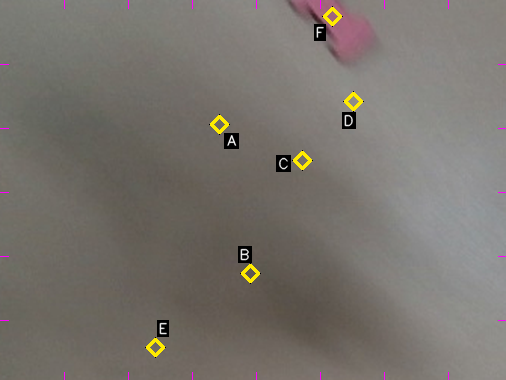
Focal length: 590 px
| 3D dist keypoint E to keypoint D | 0.130 m |
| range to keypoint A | 0.240 m |
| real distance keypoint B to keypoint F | 0.107 m |
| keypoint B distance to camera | 0.240 m |
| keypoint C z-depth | 0.236 m |
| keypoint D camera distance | 0.232 m |
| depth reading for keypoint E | 0.247 m |
